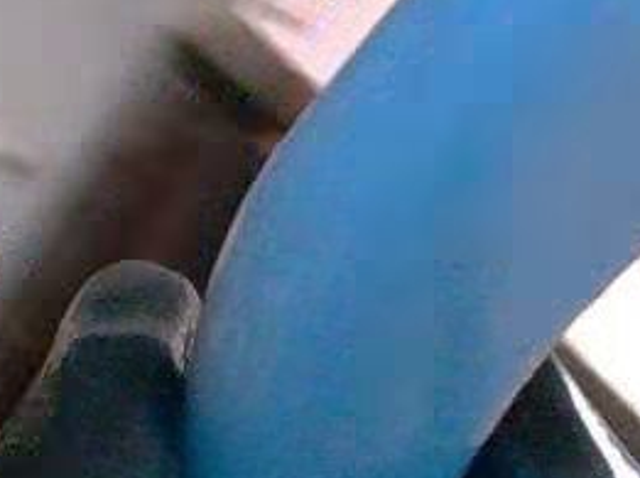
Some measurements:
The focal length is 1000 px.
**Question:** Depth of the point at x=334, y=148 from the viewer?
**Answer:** 0.06 m.

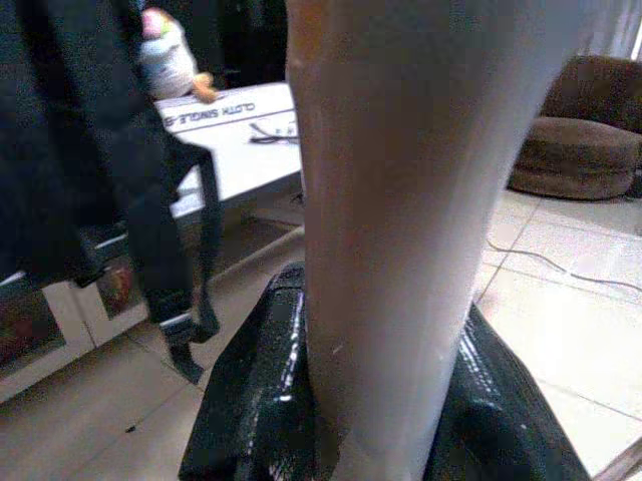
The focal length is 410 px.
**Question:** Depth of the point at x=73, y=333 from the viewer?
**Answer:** 1.04 m.

